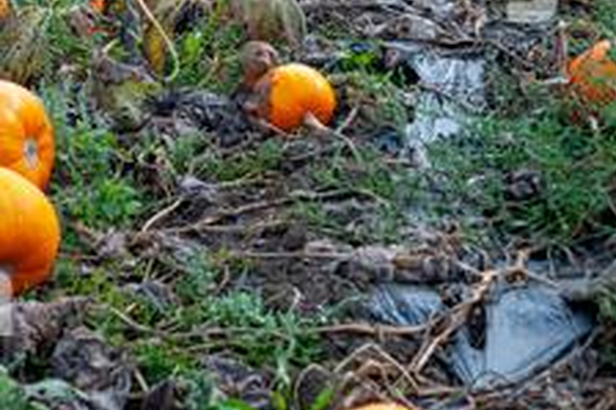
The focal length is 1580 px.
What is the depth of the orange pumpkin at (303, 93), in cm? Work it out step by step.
Endpoints: (259, 97), (336, 97)
Real size ≈ 17.1 cm
Size in pixels = 336 − 259 = 77 px
Depth = focal length × real size ÷ size in pixels = 1580 × 17.1 ÷ 77 = 350.9 cm
